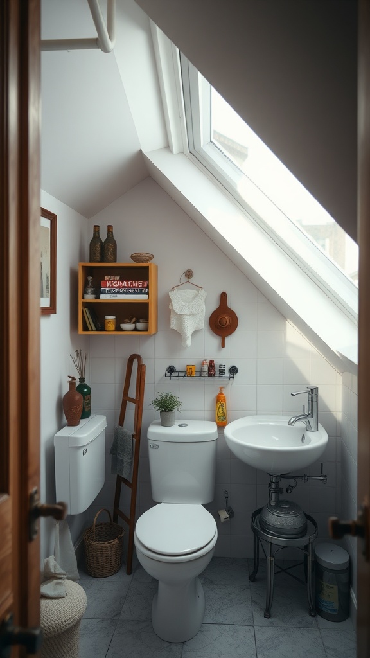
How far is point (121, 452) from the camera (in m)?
2.762
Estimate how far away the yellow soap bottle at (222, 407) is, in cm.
277.7
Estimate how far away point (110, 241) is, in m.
2.707
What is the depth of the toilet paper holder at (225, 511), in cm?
274.4
